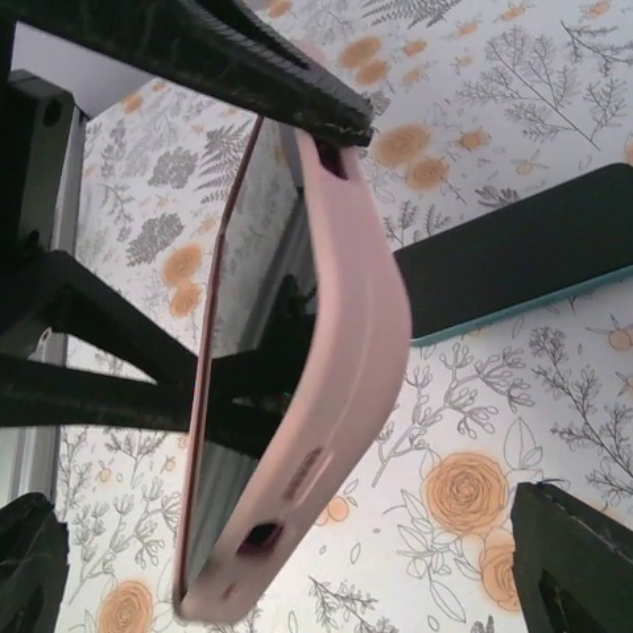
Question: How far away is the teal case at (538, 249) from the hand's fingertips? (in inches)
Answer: 10.4

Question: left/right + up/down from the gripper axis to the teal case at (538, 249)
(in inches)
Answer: 5.3 right, 1.0 down

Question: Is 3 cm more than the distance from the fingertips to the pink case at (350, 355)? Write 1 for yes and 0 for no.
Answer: 0

